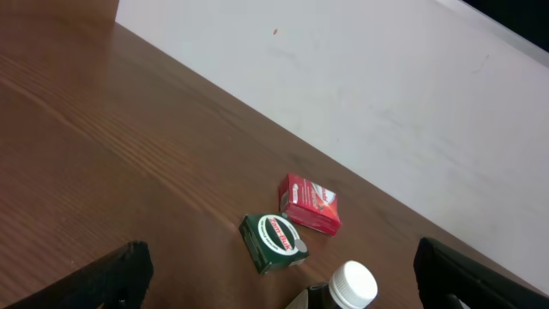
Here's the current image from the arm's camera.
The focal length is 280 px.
> gripper needs to line up with the white cap at (353, 286) — move left or right?
Right
> With respect to the green box at (277, 248), what is the relative position of the red box at (307, 202) along the camera's left/right, up/down and forward/back axes? I need it in mm. Roughly is fine.
Right: 41 millimetres, then up: 36 millimetres, then forward: 82 millimetres
> Answer farther or closer: relative to the camera, which way must the green box at (277, 248) move to reach the white cap at (353, 286)?
Closer
